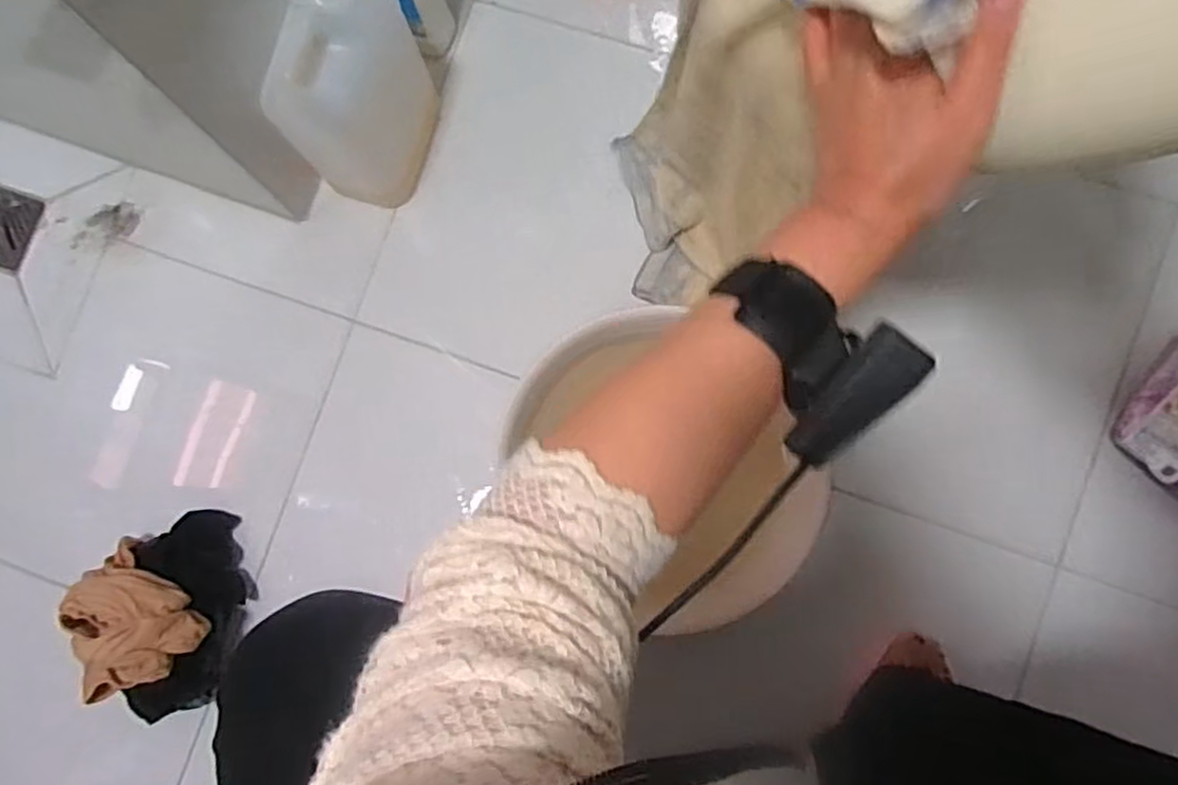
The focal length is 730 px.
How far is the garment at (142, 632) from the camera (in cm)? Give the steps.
Endpoints: (80, 697), (188, 599)
Real size ≈ 14.6 cm
Size in pixels = √((188 − 80)² + (697 − 599)²) = 146 px
Distance from the camera = focal length × real size / size in pixels = 730 × 14.6 / 146 = 73.0 cm
